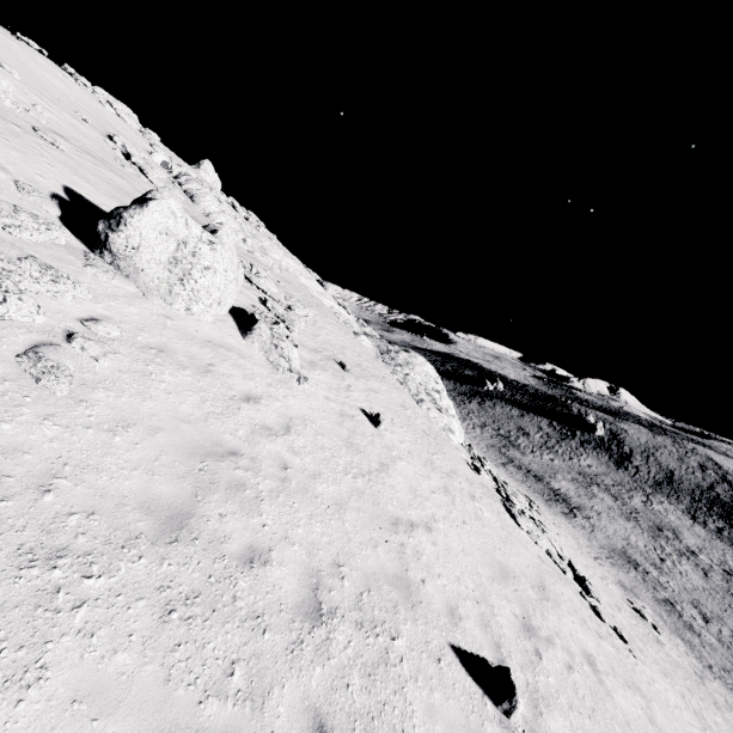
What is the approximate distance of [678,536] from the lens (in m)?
50.7

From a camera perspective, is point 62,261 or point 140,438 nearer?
point 140,438

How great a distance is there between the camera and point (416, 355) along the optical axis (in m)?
26.9

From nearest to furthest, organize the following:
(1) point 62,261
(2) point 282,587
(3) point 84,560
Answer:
(3) point 84,560
(2) point 282,587
(1) point 62,261

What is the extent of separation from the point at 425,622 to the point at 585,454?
7393 cm

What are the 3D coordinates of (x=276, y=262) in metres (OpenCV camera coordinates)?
(-5.94, -6.88, 25.21)

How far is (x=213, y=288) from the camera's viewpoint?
398 inches

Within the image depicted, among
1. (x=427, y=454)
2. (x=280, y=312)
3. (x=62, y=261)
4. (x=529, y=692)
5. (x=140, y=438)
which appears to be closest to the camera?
(x=140, y=438)

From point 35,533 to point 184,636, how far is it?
1.86 metres

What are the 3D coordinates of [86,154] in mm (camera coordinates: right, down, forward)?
(-10537, -7966, 14245)

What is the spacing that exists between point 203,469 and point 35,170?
10244 millimetres

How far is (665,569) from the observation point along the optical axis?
129 feet

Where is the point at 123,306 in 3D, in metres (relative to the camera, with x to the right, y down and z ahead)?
(-5.30, -1.30, 8.31)

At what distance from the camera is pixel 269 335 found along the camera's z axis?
11762 mm

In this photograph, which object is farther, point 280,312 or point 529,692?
point 280,312

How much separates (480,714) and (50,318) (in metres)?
9.23

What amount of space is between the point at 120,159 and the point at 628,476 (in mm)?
79148

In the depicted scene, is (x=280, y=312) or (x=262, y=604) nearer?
(x=262, y=604)

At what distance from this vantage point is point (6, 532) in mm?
3762

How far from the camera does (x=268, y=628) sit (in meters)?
4.73

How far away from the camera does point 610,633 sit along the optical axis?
14.5 meters

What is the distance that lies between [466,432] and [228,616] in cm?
6083

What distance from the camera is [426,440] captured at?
625 inches
